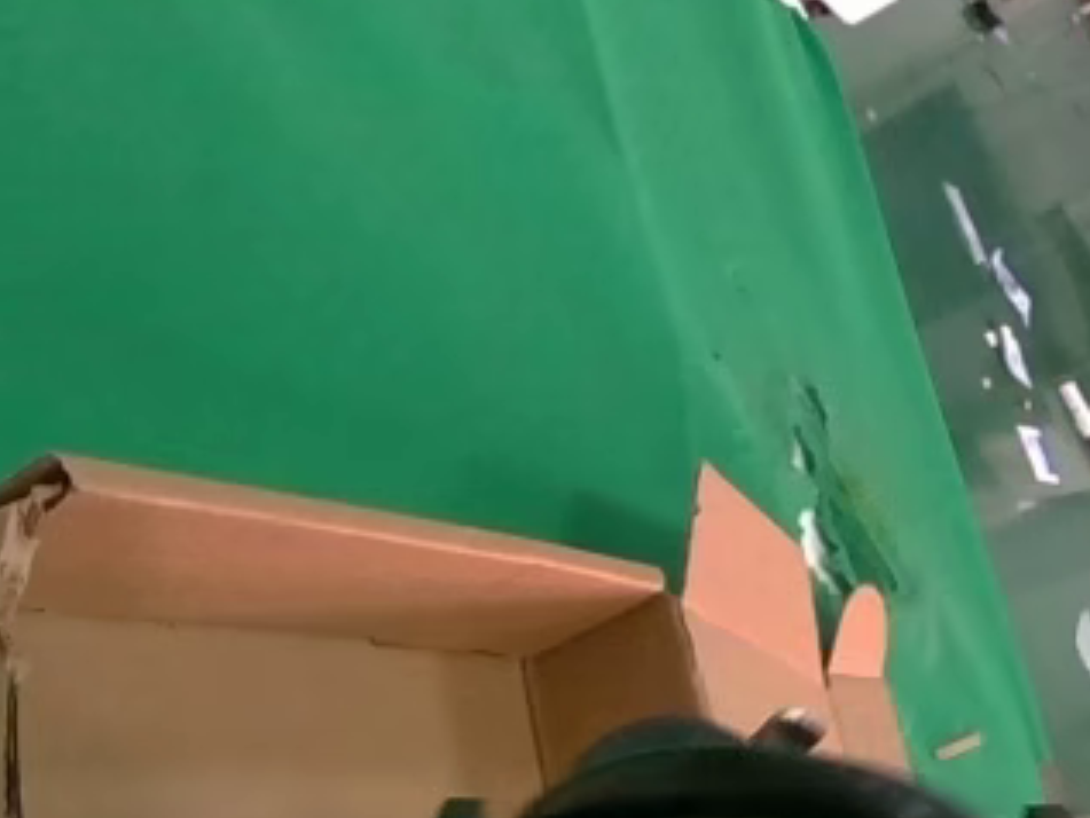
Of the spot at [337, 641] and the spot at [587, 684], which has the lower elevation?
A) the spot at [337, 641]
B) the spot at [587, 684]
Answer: A)
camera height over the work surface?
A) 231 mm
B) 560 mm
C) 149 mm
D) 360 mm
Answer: A)
